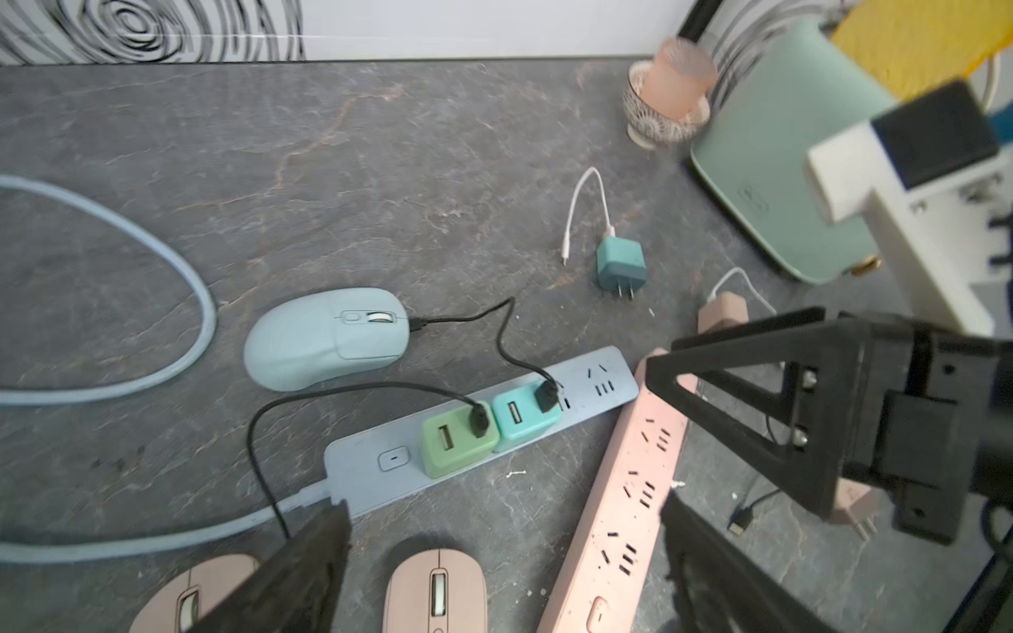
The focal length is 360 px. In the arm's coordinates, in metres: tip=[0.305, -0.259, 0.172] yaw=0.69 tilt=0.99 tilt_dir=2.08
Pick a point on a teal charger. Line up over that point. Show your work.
Teal charger: at (522, 423)
Spot straight below the gripper: (438, 523)
Gap right in the picture ≈ 0.037 m
Gap up in the picture ≈ 0.048 m
Picture right, in the arm's axes = (cos(yaw), sin(yaw)) = (cos(0.69), sin(0.69)) = (0.771, 0.637)
Picture up, in the arm's axes = (-sin(yaw), cos(yaw)) = (-0.637, 0.771)
Move = gap right × picture right + gap up × picture up = 0.037 × (0.771, 0.637) + 0.048 × (-0.637, 0.771) = (-0.002, 0.061) m
Target = tip + move = (0.305, -0.259) + (-0.002, 0.061) = (0.303, -0.198) m
Distance to move = √((-0.002)² + 0.061²) = 0.061 m
Lined up before the move (within 0.02 m)? 0.061 ≥ 0.02, so no
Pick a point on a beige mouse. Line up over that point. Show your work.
Beige mouse: at (438, 583)
Spot straight below the gripper: (438, 523)
Gap right in the picture ≈ 0.000 m
Gap up in the picture ≈ -0.028 m
Picture right, in the arm's axes = (cos(yaw), sin(yaw)) = (cos(0.69), sin(0.69)) = (0.771, 0.637)
Picture up, in the arm's axes = (-sin(yaw), cos(yaw)) = (-0.637, 0.771)
Move = gap right × picture right + gap up × picture up = 0.000 × (0.771, 0.637) + (-0.028) × (-0.637, 0.771) = (0.018, -0.022) m
Target = tip + move = (0.305, -0.259) + (0.018, -0.022) = (0.323, -0.281) m
Distance to move = √(0.018² + (-0.022)²) = 0.028 m
Lined up before the move (within 0.02 m)? 0.028 ≥ 0.02, so no
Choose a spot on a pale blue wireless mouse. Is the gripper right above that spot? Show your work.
Pale blue wireless mouse: at (335, 333)
Spot straight below the gripper: (438, 523)
Gap right in the picture ≈ -0.081 m
Gap up in the picture ≈ 0.106 m
Picture right, in the arm's axes = (cos(yaw), sin(yaw)) = (cos(0.69), sin(0.69)) = (0.771, 0.637)
Picture up, in the arm's axes = (-sin(yaw), cos(yaw)) = (-0.637, 0.771)
Move = gap right × picture right + gap up × picture up = -0.081 × (0.771, 0.637) + 0.106 × (-0.637, 0.771) = (-0.130, 0.030) m
Target = tip + move = (0.305, -0.259) + (-0.130, 0.030) = (0.175, -0.229) m
Distance to move = √((-0.130)² + 0.030²) = 0.133 m
Lined up (within 0.02 m)? 0.133 ≥ 0.02, so no
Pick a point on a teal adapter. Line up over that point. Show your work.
Teal adapter: at (620, 253)
Spot straight below the gripper: (438, 523)
Gap right in the picture ≈ 0.156 m
Gap up in the picture ≈ 0.217 m
Picture right, in the arm's axes = (cos(yaw), sin(yaw)) = (cos(0.69), sin(0.69)) = (0.771, 0.637)
Picture up, in the arm's axes = (-sin(yaw), cos(yaw)) = (-0.637, 0.771)
Move = gap right × picture right + gap up × picture up = 0.156 × (0.771, 0.637) + 0.217 × (-0.637, 0.771) = (-0.018, 0.267) m
Target = tip + move = (0.305, -0.259) + (-0.018, 0.267) = (0.287, 0.008) m
Distance to move = √((-0.018)² + 0.267²) = 0.268 m
Lined up before the move (within 0.02 m)? 0.268 ≥ 0.02, so no
